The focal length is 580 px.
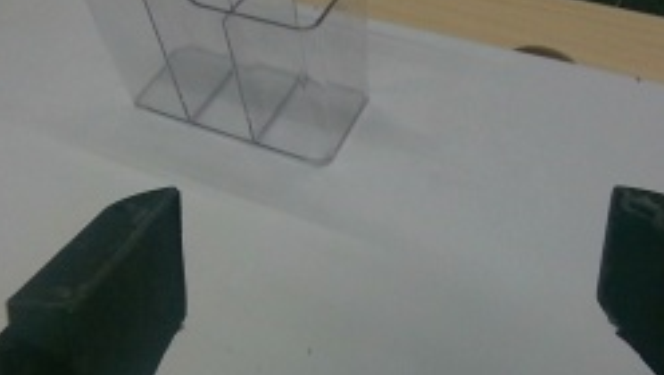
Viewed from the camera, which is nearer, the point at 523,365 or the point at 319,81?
the point at 523,365

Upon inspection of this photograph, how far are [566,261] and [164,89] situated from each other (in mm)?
217

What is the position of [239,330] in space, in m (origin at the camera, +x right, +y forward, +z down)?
(-0.039, 0.248, 0.061)

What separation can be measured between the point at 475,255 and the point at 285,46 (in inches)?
4.90

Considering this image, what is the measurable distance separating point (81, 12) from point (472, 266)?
0.31m

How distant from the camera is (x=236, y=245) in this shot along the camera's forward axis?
0.27 metres

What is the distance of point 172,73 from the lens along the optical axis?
0.29 meters

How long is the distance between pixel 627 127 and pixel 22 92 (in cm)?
34.5

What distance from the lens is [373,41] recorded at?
357mm

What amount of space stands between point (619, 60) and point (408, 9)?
14.3 centimetres

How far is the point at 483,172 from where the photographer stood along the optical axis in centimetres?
29.0

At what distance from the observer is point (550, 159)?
293mm

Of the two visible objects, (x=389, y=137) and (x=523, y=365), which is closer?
(x=523, y=365)

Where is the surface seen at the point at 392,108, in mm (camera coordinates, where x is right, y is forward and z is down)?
(33, 322, -44)

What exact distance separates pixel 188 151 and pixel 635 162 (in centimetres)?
23.0

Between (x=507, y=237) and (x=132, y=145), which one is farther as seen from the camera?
(x=132, y=145)

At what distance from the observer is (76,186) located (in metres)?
0.30

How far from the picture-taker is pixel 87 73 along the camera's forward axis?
14.06 inches

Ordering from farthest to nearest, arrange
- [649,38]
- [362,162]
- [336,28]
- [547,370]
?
1. [649,38]
2. [362,162]
3. [336,28]
4. [547,370]

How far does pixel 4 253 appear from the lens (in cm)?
28.1

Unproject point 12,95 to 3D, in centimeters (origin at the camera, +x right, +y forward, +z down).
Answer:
(-19.2, 35.0, -5.6)

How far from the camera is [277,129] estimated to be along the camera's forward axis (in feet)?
0.97

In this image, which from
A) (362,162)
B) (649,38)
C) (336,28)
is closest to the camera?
(336,28)
